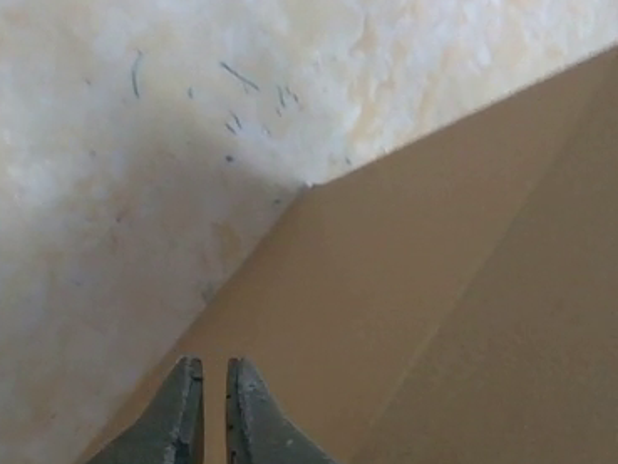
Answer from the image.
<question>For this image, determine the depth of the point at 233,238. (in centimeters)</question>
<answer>34 centimeters.</answer>
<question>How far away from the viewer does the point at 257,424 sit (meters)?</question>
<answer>0.10 meters.</answer>
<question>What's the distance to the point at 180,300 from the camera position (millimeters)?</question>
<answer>322 millimeters.</answer>
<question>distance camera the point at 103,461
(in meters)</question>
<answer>0.09 meters.</answer>
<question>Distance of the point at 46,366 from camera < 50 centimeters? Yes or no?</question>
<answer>Yes.</answer>
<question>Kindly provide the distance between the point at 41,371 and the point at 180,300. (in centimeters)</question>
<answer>7 centimeters.</answer>
